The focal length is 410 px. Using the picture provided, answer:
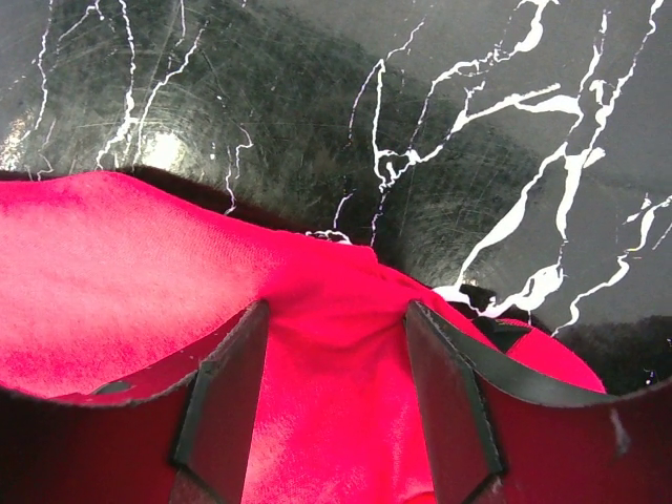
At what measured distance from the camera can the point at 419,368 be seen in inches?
5.10

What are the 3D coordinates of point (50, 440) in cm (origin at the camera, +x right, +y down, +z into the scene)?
(-3.1, 2.0, 4.4)

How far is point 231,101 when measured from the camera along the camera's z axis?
0.444 ft

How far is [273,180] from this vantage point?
143 mm

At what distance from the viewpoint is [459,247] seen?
149 mm

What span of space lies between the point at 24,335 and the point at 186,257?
7.1cm

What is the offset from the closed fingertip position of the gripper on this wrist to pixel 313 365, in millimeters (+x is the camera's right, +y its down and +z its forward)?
(-8, 21, 2)

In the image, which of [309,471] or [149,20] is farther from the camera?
[309,471]

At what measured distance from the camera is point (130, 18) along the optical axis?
0.420 feet

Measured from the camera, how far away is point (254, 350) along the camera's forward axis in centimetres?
12.8

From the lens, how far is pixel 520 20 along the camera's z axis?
5.02 inches

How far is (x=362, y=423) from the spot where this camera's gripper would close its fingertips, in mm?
45

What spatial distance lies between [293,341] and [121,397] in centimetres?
8.5

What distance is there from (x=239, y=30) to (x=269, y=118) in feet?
0.091

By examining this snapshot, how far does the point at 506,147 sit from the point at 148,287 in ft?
0.433

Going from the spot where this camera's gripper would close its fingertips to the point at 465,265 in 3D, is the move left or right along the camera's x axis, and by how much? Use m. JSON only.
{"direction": "right", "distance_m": 0.048}

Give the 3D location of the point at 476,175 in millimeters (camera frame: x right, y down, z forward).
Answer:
(47, -28, 142)

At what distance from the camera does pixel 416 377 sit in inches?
5.26

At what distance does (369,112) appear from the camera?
136 millimetres

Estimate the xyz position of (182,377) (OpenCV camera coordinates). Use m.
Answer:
(-0.031, 0.024, 0.081)

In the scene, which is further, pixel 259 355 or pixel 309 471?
pixel 309 471

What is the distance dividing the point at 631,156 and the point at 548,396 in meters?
0.114

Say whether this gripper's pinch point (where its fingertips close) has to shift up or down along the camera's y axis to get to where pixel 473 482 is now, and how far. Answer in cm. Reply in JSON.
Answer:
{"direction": "down", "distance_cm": 2.4}

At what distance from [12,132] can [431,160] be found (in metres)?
0.143
